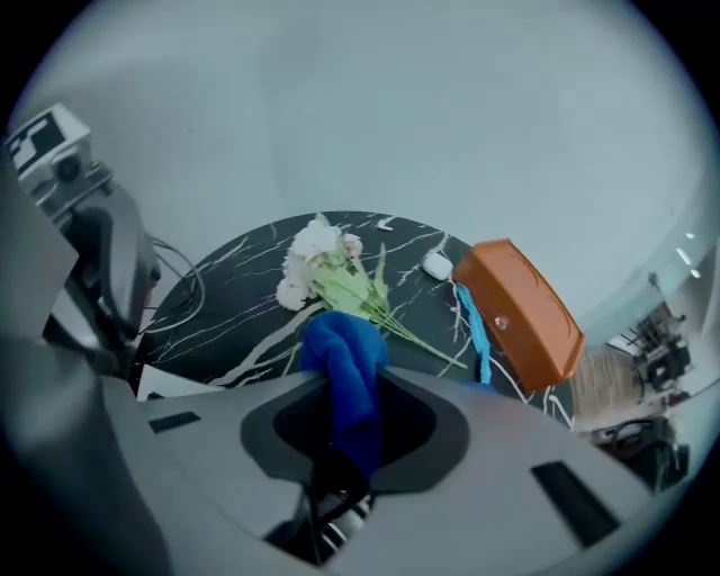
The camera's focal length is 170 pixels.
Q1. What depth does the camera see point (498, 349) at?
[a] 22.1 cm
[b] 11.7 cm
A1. a

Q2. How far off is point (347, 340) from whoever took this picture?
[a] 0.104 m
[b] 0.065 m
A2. a

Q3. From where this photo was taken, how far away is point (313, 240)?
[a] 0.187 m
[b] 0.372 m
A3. a

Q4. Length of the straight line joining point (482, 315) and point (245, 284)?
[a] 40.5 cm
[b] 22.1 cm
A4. a

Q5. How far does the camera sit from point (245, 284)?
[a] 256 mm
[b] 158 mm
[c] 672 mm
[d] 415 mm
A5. a

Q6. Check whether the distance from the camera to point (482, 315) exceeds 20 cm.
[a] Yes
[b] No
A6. a

